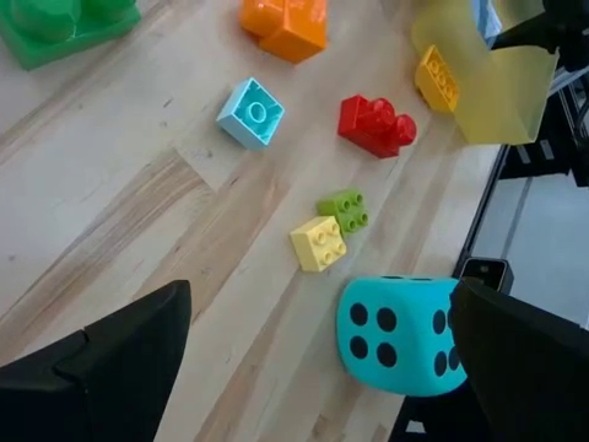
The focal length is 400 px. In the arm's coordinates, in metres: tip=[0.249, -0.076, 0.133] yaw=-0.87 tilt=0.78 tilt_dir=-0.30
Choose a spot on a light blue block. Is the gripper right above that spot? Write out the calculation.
Light blue block: pixel (252, 112)
Going straight down, the gripper lands at: (134, 267)
Error right in the picture ≈ 0.071 m
Error up in the picture ≈ 0.100 m
Picture right, in the arm's axes = (cos(yaw), sin(yaw)) = (cos(-0.87), sin(-0.87)) = (0.645, -0.764)
Picture up, in the arm's axes = (-sin(yaw), cos(yaw)) = (0.764, 0.645)
Move = error right * picture right + error up * picture up = 0.071 * (0.645, -0.764) + 0.100 * (0.764, 0.645) = (0.122, 0.010) m
New position = tip + move = (0.249, -0.076) + (0.122, 0.010) = (0.371, -0.066) m
Length of the move = sqrt(0.122^2 + 0.010^2) = 0.122 m
Lined up (within 0.02 m)? 0.122 >= 0.02, so no
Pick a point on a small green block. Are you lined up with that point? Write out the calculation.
Small green block: pixel (344, 209)
Going straight down, the gripper lands at: (134, 267)
Error right in the picture ≈ 0.150 m
Error up in the picture ≈ 0.038 m
Picture right, in the arm's axes = (cos(yaw), sin(yaw)) = (cos(-0.87), sin(-0.87)) = (0.645, -0.764)
Picture up, in the arm's axes = (-sin(yaw), cos(yaw)) = (0.764, 0.645)
Move = error right * picture right + error up * picture up = 0.150 * (0.645, -0.764) + 0.038 * (0.764, 0.645) = (0.126, -0.090) m
New position = tip + move = (0.249, -0.076) + (0.126, -0.090) = (0.375, -0.166) m
Length of the move = sqrt(0.126^2 + (-0.090)^2) = 0.155 m
Lined up (within 0.02 m)? 0.155 >= 0.02, so no
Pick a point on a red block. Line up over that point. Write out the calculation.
Red block: pixel (377, 123)
Going straight down, the gripper lands at: (134, 267)
Error right in the picture ≈ 0.180 m
Error up in the picture ≈ 0.108 m
Picture right, in the arm's axes = (cos(yaw), sin(yaw)) = (cos(-0.87), sin(-0.87)) = (0.645, -0.764)
Picture up, in the arm's axes = (-sin(yaw), cos(yaw)) = (0.764, 0.645)
Move = error right * picture right + error up * picture up = 0.180 * (0.645, -0.764) + 0.108 * (0.764, 0.645) = (0.199, -0.068) m
New position = tip + move = (0.249, -0.076) + (0.199, -0.068) = (0.448, -0.144) m
Length of the move = sqrt(0.199^2 + (-0.068)^2) = 0.210 m
Already lined up (within 0.02 m)? 0.210 >= 0.02, so no
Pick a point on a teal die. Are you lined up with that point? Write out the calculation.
Teal die: pixel (401, 334)
Going straight down, the gripper lands at: (134, 267)
Error right in the picture ≈ 0.160 m
Error up in the picture ≈ -0.050 m
Picture right, in the arm's axes = (cos(yaw), sin(yaw)) = (cos(-0.87), sin(-0.87)) = (0.645, -0.764)
Picture up, in the arm's axes = (-sin(yaw), cos(yaw)) = (0.764, 0.645)
Move = error right * picture right + error up * picture up = 0.160 * (0.645, -0.764) + (-0.050) * (0.764, 0.645) = (0.065, -0.154) m
New position = tip + move = (0.249, -0.076) + (0.065, -0.154) = (0.314, -0.230) m
Length of the move = sqrt(0.065^2 + (-0.154)^2) = 0.167 m
Lined up (within 0.02 m)? 0.167 >= 0.02, so no
